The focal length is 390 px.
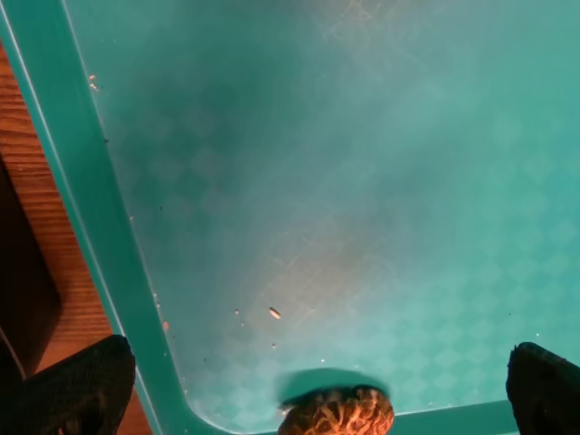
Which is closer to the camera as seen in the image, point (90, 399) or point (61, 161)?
point (90, 399)

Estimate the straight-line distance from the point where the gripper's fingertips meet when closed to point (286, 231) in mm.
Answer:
86

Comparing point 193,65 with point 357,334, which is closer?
point 193,65

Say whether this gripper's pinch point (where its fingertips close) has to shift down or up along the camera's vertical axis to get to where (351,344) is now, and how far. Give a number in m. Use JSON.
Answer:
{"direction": "down", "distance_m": 0.033}

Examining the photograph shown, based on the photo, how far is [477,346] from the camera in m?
0.206

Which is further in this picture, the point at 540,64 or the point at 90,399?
the point at 540,64

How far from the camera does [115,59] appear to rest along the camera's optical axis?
5.80 inches

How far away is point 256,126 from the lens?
157mm

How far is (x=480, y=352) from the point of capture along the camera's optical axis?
20.8 centimetres

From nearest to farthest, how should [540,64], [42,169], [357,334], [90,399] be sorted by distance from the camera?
[90,399]
[540,64]
[42,169]
[357,334]

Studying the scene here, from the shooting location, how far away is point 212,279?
0.611 ft

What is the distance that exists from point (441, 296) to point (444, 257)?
23 millimetres

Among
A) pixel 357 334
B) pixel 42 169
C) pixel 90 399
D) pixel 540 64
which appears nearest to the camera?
pixel 90 399

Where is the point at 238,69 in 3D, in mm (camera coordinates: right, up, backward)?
(-19, 55, -149)

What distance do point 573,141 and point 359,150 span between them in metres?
0.094

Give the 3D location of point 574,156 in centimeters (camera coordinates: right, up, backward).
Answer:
(12.5, 2.7, -16.2)

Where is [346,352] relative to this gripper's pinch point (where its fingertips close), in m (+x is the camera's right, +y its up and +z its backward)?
(0.023, -0.037, -0.111)

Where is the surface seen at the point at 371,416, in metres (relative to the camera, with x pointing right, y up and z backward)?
(0.043, -0.105, -0.204)

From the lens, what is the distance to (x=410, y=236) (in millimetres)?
178

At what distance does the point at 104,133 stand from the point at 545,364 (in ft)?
0.531

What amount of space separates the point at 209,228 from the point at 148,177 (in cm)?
3.3

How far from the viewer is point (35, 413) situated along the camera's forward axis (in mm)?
67

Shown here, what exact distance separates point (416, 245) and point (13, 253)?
0.170m

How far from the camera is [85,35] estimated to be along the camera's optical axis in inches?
5.68

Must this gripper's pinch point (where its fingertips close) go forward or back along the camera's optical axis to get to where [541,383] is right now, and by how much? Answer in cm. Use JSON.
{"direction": "back", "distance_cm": 1.8}

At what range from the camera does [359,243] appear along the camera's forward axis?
179mm

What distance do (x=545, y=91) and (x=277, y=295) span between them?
0.147 metres
